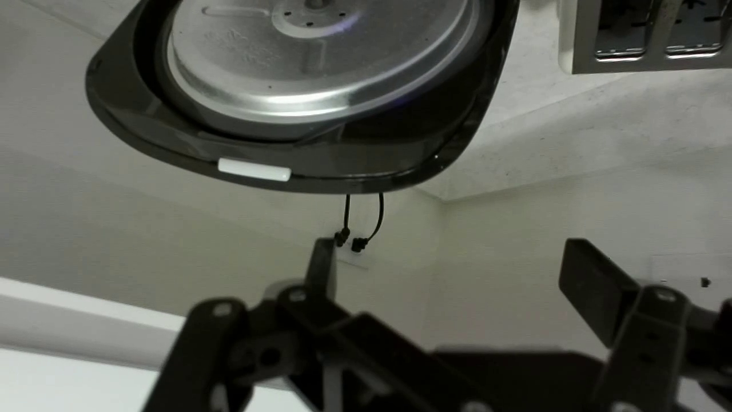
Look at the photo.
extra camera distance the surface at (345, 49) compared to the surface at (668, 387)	15.0 centimeters.
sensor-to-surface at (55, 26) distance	57.7 centimeters.
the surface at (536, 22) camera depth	58.6 centimeters.
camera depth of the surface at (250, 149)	20.5 centimeters.
